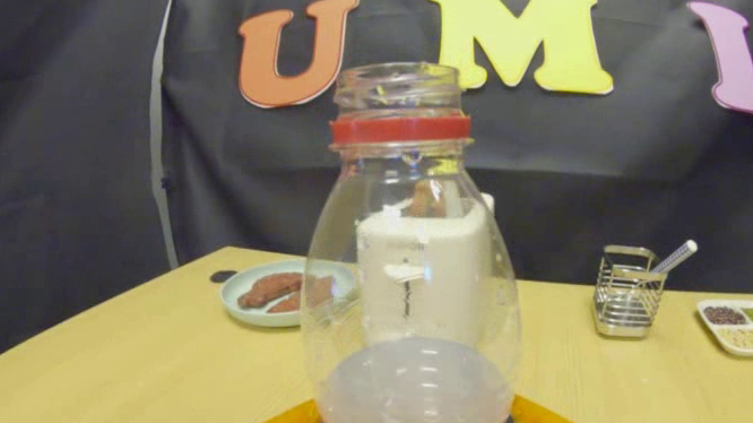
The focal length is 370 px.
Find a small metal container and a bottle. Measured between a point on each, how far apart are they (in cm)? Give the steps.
Small metal container: pixel (629, 284), depth ≈ 38.0 cm
Bottle: pixel (413, 331), depth ≈ 8.6 cm
Difference across the image ≈ 24.7 cm
Depth difference = 38.0 − 8.6 = 29.4 cm
Straight-line distance = √(difference across the image² + depth difference²) = √(24.7² + 29.4²) = 38.4 cm
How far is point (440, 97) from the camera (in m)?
0.083
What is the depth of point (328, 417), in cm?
10.0
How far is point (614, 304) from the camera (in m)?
0.383
